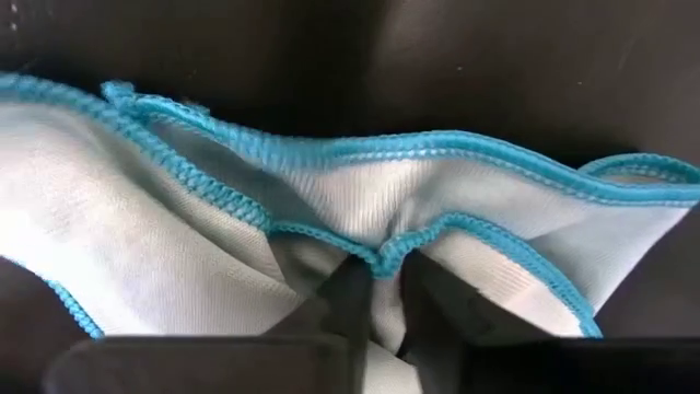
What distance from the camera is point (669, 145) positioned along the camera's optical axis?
98 millimetres

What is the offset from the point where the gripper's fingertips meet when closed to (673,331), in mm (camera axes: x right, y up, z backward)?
(117, -33, -30)

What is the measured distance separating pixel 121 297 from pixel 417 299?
72 mm

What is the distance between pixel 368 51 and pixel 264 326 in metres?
0.070

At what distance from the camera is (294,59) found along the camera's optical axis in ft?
0.259

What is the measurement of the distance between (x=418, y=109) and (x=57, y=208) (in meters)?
0.085

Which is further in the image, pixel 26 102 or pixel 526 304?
pixel 526 304

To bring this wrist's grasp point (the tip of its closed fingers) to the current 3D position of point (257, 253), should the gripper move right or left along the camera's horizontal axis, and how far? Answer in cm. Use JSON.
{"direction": "left", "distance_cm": 3.4}

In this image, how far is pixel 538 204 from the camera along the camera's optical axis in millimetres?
91

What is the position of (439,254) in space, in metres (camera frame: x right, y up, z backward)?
(0.023, -0.014, -0.095)

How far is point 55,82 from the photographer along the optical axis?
0.245 ft

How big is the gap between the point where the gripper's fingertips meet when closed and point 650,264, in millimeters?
89

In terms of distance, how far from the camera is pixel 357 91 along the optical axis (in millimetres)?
84

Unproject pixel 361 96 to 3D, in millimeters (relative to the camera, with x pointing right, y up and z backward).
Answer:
(2, 25, -84)

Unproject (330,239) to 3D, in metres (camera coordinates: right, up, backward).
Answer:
(-0.006, -0.010, -0.092)

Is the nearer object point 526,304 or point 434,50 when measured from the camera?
point 434,50

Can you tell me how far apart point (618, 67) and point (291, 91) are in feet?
0.262

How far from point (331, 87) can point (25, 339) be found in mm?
127

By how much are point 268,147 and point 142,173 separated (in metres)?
0.030

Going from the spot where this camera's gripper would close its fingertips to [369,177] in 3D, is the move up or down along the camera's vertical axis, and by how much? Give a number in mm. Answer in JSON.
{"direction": "up", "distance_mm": 25}

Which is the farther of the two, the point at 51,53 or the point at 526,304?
the point at 526,304

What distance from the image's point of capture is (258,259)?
8.9cm

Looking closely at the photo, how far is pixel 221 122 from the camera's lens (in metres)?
0.082

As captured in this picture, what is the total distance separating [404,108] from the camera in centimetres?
8.6

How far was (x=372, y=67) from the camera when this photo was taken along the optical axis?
0.081 meters
